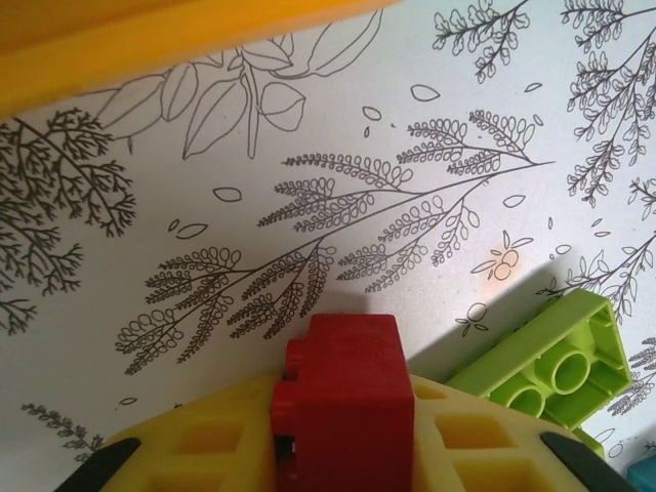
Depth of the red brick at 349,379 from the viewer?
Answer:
I'd estimate 2.7 inches.
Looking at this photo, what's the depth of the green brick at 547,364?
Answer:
Depth: 4.1 inches.
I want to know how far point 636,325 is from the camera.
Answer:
That's 5.0 inches.
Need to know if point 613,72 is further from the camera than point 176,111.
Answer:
Yes
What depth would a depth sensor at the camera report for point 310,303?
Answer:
Looks like 3.6 inches.
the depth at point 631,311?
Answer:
4.9 inches.
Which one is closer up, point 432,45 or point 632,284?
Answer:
Point 432,45 is in front.
